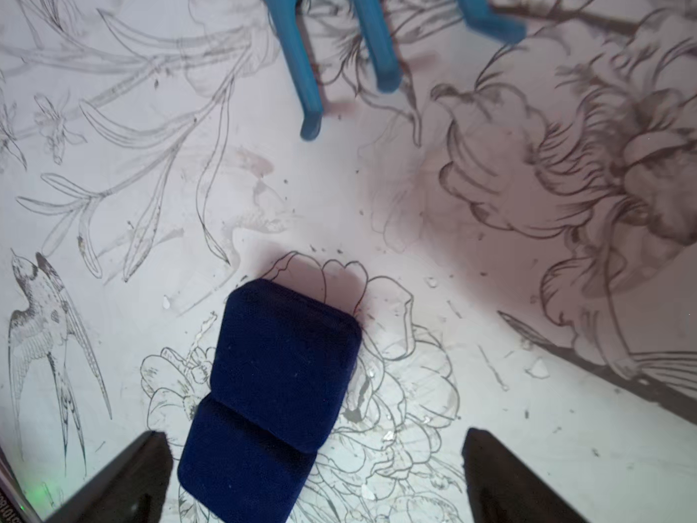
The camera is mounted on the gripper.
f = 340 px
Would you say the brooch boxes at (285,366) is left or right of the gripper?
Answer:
Left
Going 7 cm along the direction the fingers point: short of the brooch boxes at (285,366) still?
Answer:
No
